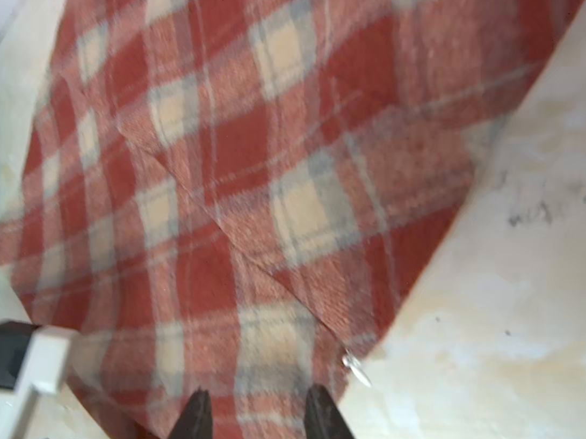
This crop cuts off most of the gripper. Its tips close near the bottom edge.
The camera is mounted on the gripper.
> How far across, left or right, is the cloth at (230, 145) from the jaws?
Left by 22 mm
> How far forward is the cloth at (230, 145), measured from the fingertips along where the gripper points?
166 mm
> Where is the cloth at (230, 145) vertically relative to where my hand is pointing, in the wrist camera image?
Up by 16 mm
